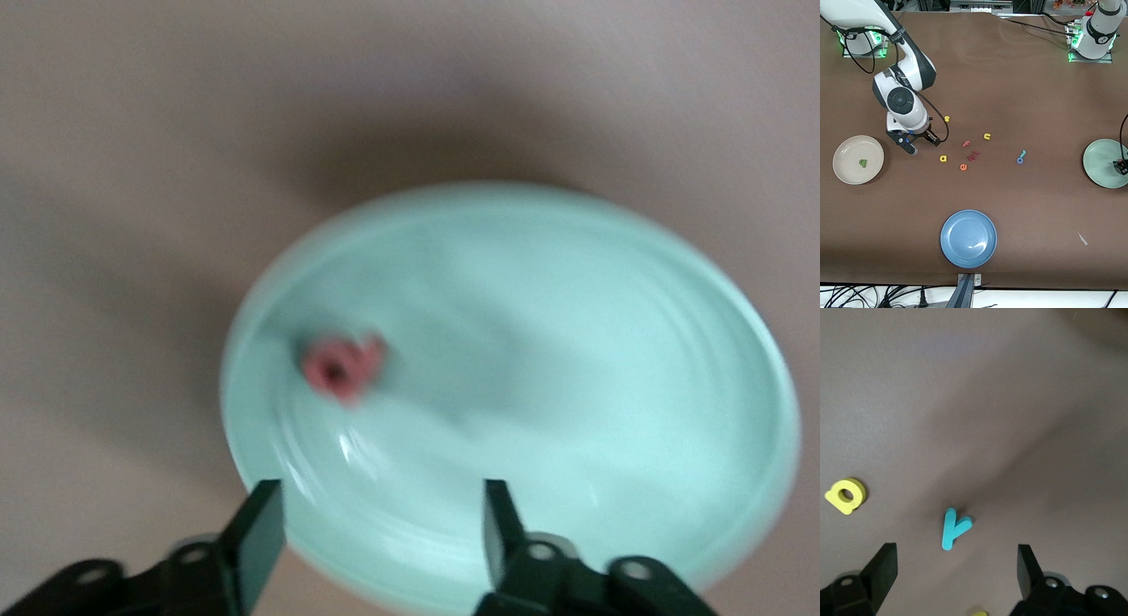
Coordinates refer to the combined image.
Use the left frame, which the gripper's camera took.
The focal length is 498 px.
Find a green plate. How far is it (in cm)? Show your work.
Pixel: (615, 386)
Opposite edges: (224, 424), (785, 367)
Size in the image = √((785 - 224)² + (424 - 367)²) = 564 px
Real size ≈ 20.1 cm
Distance = focal length × real size / size in the image = 498 × 20.1 / 564 = 17.7 cm
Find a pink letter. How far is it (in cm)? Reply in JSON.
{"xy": [342, 366], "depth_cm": 18.8}
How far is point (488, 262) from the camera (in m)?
0.17
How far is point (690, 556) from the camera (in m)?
0.19
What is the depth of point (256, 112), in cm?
15.5
